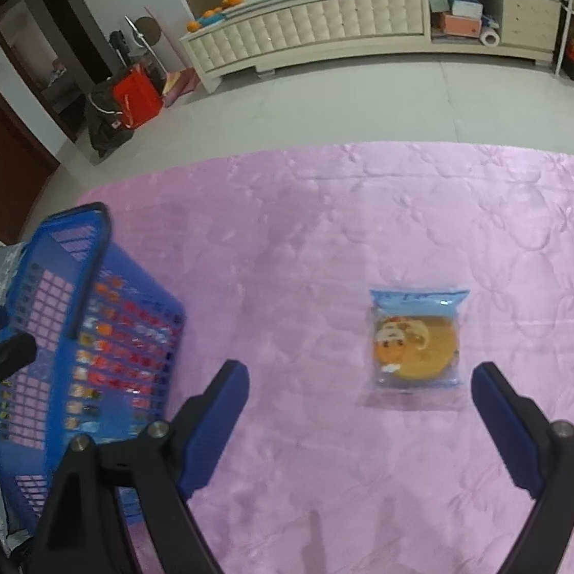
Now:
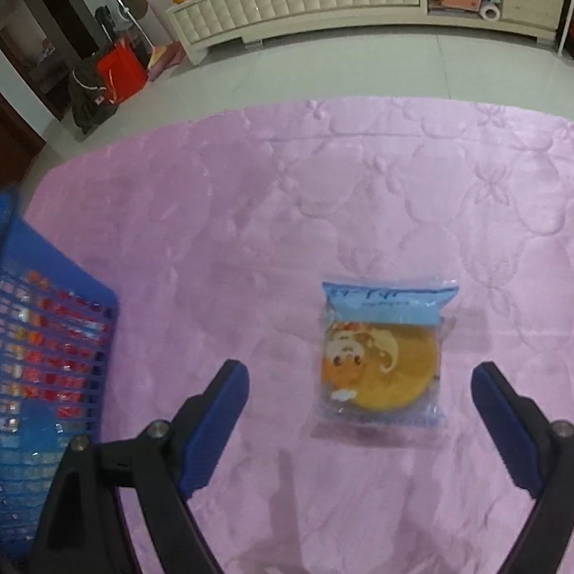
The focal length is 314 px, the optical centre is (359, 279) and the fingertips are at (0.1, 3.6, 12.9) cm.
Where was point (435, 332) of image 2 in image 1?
[454, 322]
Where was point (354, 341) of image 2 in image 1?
[397, 329]
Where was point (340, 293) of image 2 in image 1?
[384, 297]
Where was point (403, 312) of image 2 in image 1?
[430, 308]
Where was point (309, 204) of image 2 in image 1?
[353, 232]
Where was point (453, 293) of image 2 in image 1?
[465, 294]
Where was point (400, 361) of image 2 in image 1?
[430, 342]
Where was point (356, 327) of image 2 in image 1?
[398, 319]
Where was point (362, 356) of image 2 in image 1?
[403, 339]
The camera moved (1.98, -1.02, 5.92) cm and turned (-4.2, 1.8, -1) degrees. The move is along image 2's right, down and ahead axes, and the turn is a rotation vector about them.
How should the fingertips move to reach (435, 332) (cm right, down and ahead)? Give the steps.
Match in image 1: (454, 322)
Lens distortion: small
Corrected for the turn = (454, 322) rotated by (4.2, -1.8, 1) degrees = (442, 300)
Shift in y = 300 - 332 = -32 px
Pixels from centre = 300 - 279 = 21 px
Depth = (focal length * move down - pixels from centre * move ahead) / shift = (314 * (-1.02) - 21 * 5.92) / (-32) = (-320.28 - 124.32) / (-32) = -444.6 / (-32) = 13.9 cm
Right of the camera ≈ 3.5 cm
Down from the camera ≈ 2.5 cm
From the fingertips = (right, down, depth) - fingertips = (3.5, 2.5, 13.9) - (0.1, 3.6, 12.9) = (3.4, -1.1, 1.0) cm
Is that point where the fingertips would close? maybe
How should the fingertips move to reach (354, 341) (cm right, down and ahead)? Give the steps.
Match in image 1: (397, 329)
Lens distortion: small
Corrected for the turn = (397, 329) rotated by (4.2, -1.8, 1) degrees = (386, 306)
Shift in y = 306 - 341 = -35 px
Pixels from centre = 306 - 279 = 27 px
Depth = (focal length * move down - pixels from centre * move ahead) / shift = (314 * (-1.02) - 27 * 5.92) / (-35) = (-320.28 - 159.84) / (-35) = -480.12 / (-35) = 13.7 cm
Right of the camera = (x - centre x) * depth / focal length = (354 - 359) * 13.7 / 314 = -0.2 cm
Down from the camera = (y - centre y) * depth / focal length = (341 - 279) * 13.7 / 314 = 2.7 cm
From the fingertips = (right, down, depth) - fingertips = (-0.2, 2.7, 13.7) - (0.1, 3.6, 12.9) = (-0.3, -0.9, 0.8) cm
Is that point where the fingertips would close? maybe
